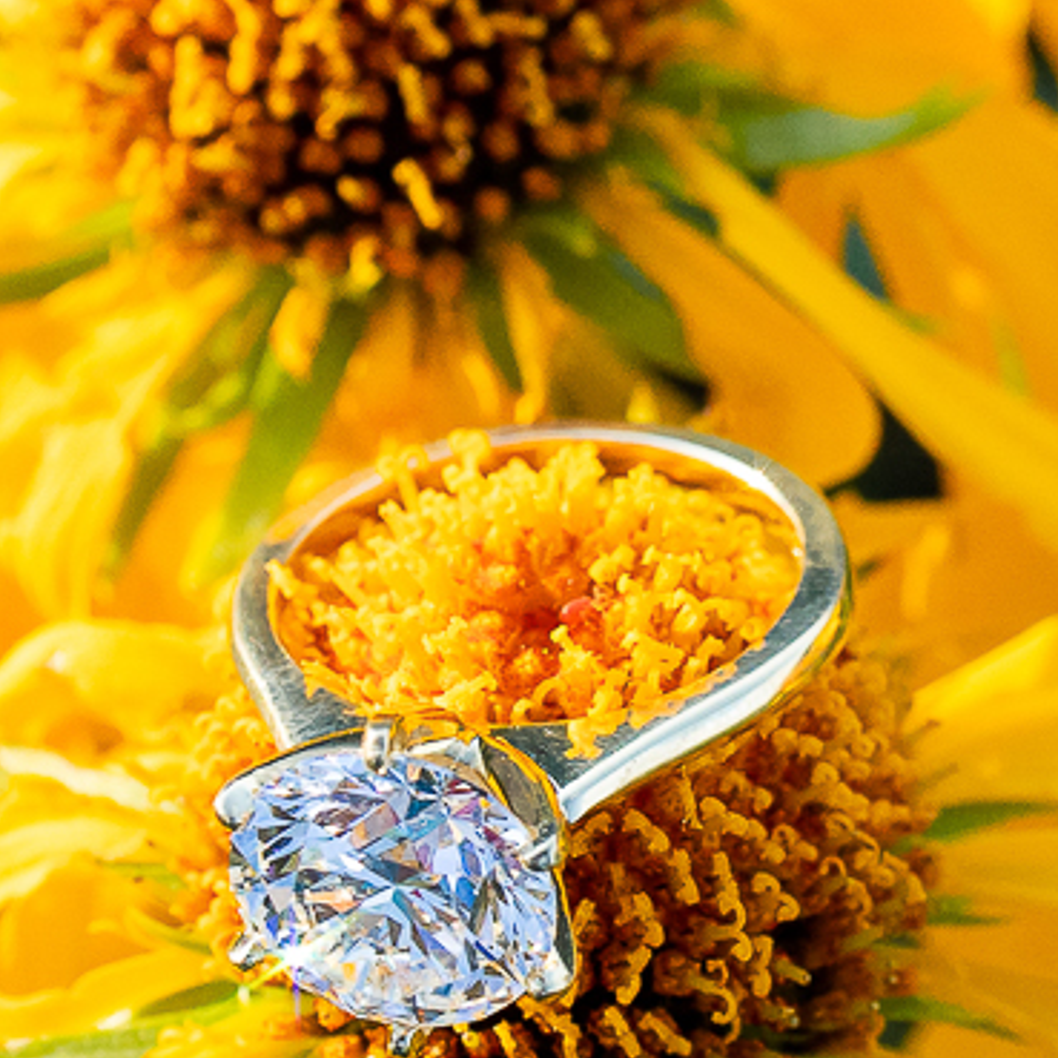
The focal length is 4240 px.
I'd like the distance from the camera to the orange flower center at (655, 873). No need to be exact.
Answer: 0.15 m, roughly.
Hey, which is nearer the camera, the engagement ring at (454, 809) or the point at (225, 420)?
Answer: The engagement ring at (454, 809).
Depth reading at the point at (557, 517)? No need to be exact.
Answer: Maybe 0.15 m.
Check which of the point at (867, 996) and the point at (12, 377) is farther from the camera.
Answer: Farther: the point at (12, 377)
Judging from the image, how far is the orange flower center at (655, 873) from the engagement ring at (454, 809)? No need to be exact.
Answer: My estimate is 0.01 m.
